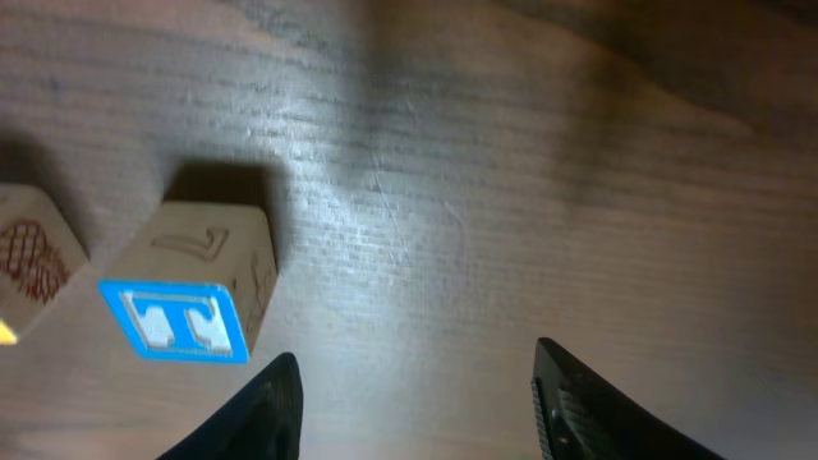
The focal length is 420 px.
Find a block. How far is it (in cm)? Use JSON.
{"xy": [188, 281], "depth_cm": 9.1}
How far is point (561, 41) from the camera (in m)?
0.087
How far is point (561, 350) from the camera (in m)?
0.085
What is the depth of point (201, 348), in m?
0.103
